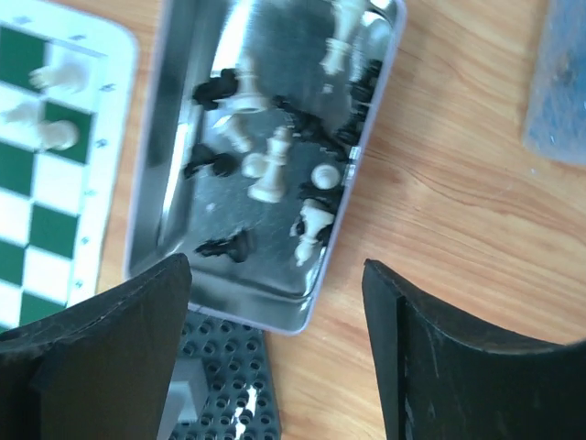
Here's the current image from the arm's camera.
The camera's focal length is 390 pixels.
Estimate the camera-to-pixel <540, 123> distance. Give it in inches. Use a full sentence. The depth of pixel <540, 123> is 8.4 in.
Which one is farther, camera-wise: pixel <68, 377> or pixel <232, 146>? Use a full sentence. Of pixel <68, 377> and pixel <232, 146>, the more distant from the viewpoint is pixel <232, 146>.
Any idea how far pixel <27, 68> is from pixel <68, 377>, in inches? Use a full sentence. distance from pixel <27, 68> to pixel <68, 377> is roughly 10.4 in
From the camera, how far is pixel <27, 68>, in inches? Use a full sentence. The camera sees pixel <27, 68> at a depth of 10.0 in.
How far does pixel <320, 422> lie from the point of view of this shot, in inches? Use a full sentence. The depth of pixel <320, 422> is 12.1 in.
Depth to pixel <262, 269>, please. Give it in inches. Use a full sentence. The camera sees pixel <262, 269> at a depth of 10.9 in.
